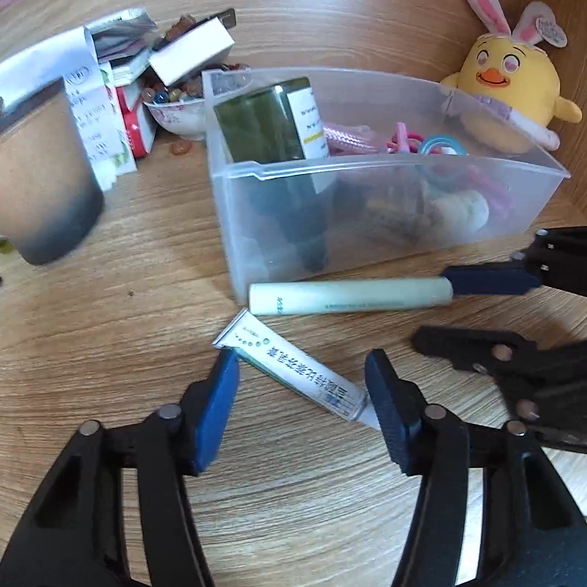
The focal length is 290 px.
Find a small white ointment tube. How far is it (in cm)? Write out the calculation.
Location: (297, 372)
Endpoints: (293, 391), (312, 357)
Span in pixels = √((312 − 293)² + (391 − 357)²) = 39 px
True span ≈ 1.7 cm
Depth = focal length × true span / span in pixels = 290 × 1.7 / 39 = 12.6 cm
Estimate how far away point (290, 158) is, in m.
0.100
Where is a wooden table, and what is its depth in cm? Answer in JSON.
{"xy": [115, 271], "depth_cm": 15.1}
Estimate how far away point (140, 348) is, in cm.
12.5
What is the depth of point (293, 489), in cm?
9.5
